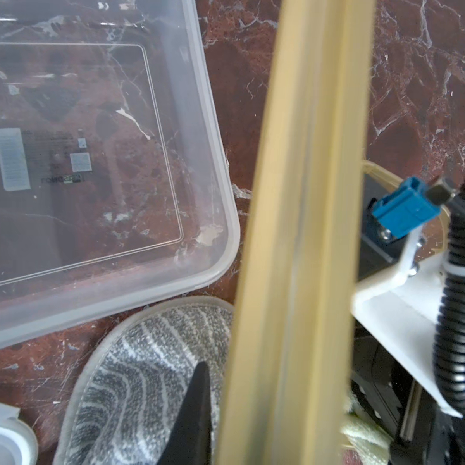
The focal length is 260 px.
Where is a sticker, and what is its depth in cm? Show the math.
Position in the image: (12, 162)
Edge pixels: (7, 128), (17, 190)
Span in the image = sqrt((17 - 7)^2 + (190 - 128)^2) = 63 px
Real span ≈ 3.6 cm
Distance = focal length * real span / span in the image = 260 * 3.6 / 63 = 14.9 cm
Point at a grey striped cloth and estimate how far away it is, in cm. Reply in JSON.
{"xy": [180, 320], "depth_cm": 17.6}
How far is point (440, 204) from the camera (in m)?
0.086
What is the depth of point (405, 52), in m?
0.276
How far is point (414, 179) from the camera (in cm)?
9.2
